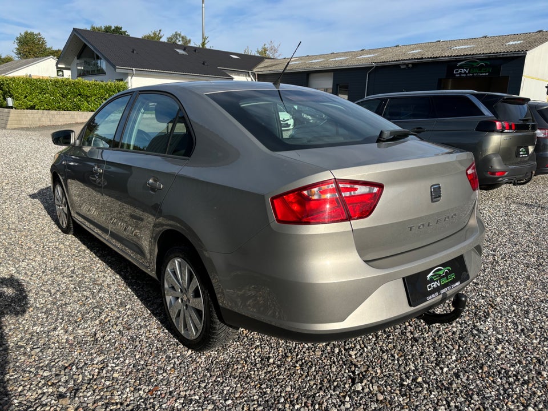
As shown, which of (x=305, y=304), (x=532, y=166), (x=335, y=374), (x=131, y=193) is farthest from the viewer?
(x=532, y=166)

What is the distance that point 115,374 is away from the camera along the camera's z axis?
2.46 m

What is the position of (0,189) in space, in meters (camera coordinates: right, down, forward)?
(-4.73, -0.27, 7.27)

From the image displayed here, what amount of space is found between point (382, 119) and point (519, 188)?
6.36 m

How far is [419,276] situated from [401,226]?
0.97 feet

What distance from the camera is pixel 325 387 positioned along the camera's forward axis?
2.35 meters

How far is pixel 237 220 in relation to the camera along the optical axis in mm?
2078

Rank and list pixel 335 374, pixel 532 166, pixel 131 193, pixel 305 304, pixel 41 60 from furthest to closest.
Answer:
1. pixel 41 60
2. pixel 532 166
3. pixel 131 193
4. pixel 335 374
5. pixel 305 304

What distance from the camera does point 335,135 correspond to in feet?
8.20

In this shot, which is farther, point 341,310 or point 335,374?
point 335,374

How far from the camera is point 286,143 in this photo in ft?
7.45

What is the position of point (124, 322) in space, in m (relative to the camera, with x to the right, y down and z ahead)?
(-1.07, 0.84, 3.02)

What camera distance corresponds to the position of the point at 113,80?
2819cm

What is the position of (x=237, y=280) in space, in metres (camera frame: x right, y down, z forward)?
(-0.19, 0.38, 2.12)

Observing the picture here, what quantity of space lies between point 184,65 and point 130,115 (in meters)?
29.8

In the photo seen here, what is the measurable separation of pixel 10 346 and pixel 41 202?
4.28 meters

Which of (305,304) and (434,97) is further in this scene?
(434,97)

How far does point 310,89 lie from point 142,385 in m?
2.42

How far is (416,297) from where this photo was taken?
2.14 m

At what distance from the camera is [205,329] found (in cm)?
248

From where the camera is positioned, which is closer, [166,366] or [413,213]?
[413,213]

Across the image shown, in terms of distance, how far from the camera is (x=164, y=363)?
2.56 m

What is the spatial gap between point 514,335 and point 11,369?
319 centimetres
